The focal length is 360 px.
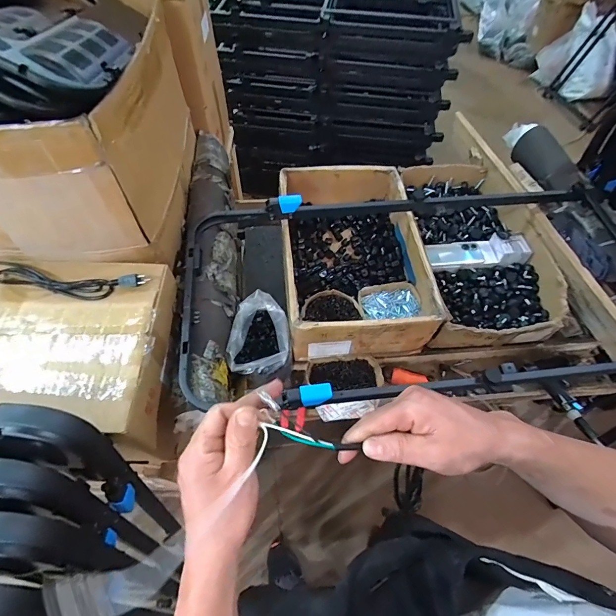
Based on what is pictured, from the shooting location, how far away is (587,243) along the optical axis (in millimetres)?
926

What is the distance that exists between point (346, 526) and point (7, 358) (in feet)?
3.904

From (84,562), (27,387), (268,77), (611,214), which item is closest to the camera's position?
(84,562)

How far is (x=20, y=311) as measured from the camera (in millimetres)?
683

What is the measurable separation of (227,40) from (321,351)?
139.2cm

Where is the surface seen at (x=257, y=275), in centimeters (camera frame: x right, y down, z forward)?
(-15.0, -9.9, 108.3)

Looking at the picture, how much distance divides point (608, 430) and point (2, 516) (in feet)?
6.387

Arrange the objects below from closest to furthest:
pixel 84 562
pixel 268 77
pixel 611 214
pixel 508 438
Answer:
pixel 508 438 < pixel 84 562 < pixel 611 214 < pixel 268 77

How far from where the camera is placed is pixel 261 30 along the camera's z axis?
4.661ft

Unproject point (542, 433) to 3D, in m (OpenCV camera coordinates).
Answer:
(0.223, 0.119, 0.344)

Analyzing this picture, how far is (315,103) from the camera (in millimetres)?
1621

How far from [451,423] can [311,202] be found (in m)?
0.901

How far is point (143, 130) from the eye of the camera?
67.5cm

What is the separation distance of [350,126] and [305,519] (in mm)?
1690

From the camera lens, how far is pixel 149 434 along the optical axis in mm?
659

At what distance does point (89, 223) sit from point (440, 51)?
145.8cm

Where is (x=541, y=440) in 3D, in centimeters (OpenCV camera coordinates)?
(22.1, 12.5, 34.1)

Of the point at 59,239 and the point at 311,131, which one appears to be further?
the point at 311,131

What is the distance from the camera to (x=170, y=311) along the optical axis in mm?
753

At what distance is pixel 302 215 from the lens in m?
1.118

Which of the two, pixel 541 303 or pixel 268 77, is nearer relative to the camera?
pixel 541 303

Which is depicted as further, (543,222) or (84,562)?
(543,222)

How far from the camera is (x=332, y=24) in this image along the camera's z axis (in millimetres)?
1402
